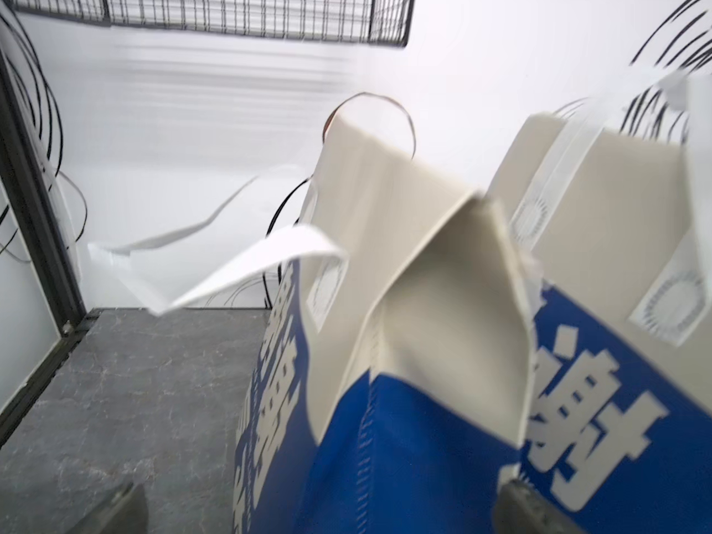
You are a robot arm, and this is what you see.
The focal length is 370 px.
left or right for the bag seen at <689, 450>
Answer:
right
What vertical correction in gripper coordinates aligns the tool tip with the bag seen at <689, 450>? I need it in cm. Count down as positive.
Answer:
2.8
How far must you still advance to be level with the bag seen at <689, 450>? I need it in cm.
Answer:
3.8
